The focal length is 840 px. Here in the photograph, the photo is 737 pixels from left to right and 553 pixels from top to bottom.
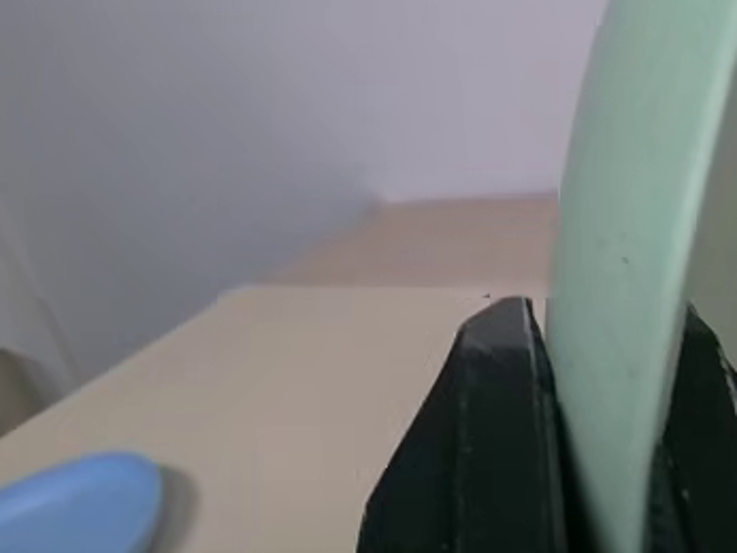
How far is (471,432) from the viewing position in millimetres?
64

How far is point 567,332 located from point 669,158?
1.7 centimetres

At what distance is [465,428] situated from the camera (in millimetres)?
65

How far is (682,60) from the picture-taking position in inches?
2.36

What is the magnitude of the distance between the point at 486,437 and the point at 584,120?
0.03 meters

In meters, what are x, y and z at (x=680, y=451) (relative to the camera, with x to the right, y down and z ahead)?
(0.023, 0.013, 0.059)

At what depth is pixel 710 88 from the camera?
0.06 m

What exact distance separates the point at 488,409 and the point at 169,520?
470 mm

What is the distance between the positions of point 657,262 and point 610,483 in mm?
17

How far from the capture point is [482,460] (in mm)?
62

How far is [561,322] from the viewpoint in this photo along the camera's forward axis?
6.9 cm

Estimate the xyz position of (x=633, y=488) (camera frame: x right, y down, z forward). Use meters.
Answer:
(0.019, 0.016, 0.060)

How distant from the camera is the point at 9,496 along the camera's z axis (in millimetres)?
566

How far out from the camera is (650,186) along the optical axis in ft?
0.20

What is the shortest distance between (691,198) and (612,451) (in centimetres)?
2.0

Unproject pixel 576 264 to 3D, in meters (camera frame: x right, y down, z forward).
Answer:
(0.017, -0.001, 0.067)

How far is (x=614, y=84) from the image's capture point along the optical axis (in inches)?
2.62
